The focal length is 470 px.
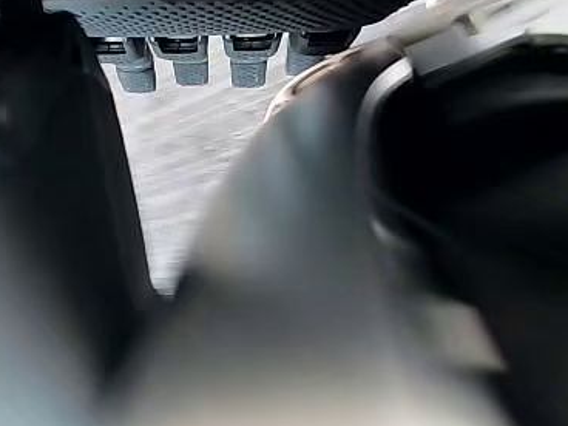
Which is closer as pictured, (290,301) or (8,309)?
(8,309)

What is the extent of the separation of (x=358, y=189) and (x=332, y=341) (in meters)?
0.051

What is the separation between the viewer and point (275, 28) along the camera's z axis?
0.287 feet

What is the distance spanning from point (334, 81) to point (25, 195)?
0.163 meters

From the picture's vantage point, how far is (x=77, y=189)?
52mm

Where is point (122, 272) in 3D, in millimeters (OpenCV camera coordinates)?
(-22, 8, 62)

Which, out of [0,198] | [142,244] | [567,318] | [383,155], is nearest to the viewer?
[0,198]

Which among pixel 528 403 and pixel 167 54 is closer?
pixel 528 403

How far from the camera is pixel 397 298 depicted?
0.099 metres

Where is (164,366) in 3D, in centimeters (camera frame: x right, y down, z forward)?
(-2.0, 2.5, 7.6)

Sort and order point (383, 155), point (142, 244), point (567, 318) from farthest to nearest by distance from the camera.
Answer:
point (383, 155)
point (567, 318)
point (142, 244)

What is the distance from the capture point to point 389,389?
0.271 feet

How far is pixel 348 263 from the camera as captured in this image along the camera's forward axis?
0.107 meters

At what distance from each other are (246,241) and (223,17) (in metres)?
0.053

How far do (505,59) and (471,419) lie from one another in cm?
15.6

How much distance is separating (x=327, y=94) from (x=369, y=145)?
0.132 feet

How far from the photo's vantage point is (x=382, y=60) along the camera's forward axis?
8.23 inches

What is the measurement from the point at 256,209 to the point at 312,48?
4.3 centimetres

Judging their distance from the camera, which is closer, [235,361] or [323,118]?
[235,361]

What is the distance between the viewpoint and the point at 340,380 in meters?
0.084

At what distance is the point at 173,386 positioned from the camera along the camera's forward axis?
7.5cm

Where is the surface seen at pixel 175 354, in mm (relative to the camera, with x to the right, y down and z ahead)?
(-18, 24, 80)

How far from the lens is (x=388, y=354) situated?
3.47 inches
